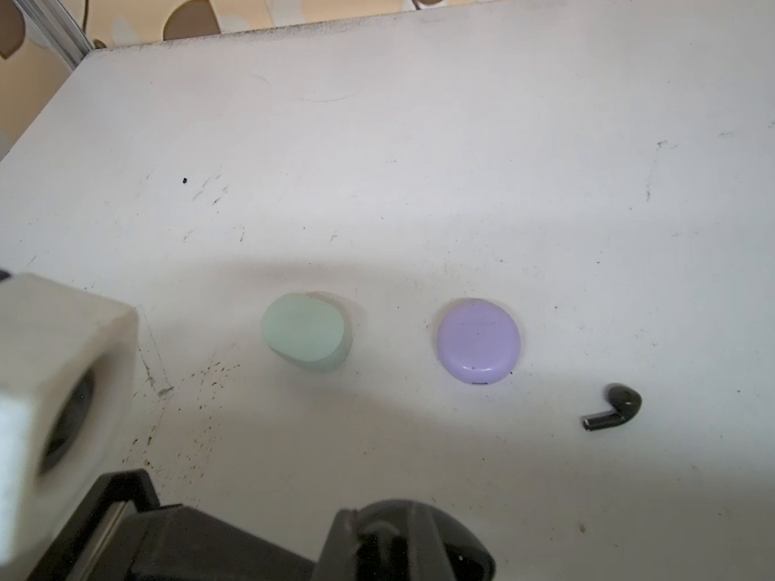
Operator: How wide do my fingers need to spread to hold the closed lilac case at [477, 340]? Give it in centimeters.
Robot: Something like 4.8 cm.
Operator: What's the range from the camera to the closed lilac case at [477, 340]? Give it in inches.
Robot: Maybe 9.2 in.
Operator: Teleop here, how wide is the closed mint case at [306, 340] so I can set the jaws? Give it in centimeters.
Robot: Close to 4.4 cm.
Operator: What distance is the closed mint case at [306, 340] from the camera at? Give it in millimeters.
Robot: Its depth is about 249 mm.
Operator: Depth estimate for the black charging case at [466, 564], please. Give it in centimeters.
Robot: Roughly 10.8 cm from the viewpoint.
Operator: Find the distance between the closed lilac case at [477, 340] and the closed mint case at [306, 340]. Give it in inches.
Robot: My estimate is 4.1 in.
